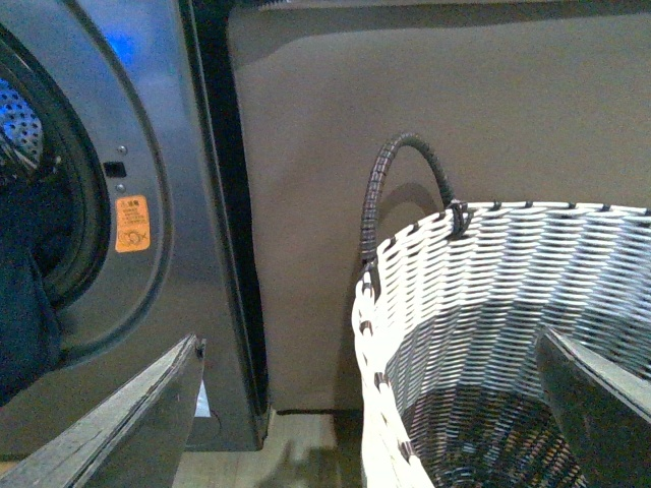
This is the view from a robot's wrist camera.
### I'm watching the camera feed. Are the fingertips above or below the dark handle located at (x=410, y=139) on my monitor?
The fingertips appear below the dark handle located at (x=410, y=139) in the photo.

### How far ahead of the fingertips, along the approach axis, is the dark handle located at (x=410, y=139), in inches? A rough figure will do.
The dark handle located at (x=410, y=139): 8 inches.

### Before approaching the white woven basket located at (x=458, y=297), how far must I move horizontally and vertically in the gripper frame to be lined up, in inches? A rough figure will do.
It's 4 inches right and 6 inches down in the gripper's frame.

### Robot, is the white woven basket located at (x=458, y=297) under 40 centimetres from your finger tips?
yes

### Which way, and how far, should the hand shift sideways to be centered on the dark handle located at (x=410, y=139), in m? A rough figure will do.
Should be 0.05 metres right.

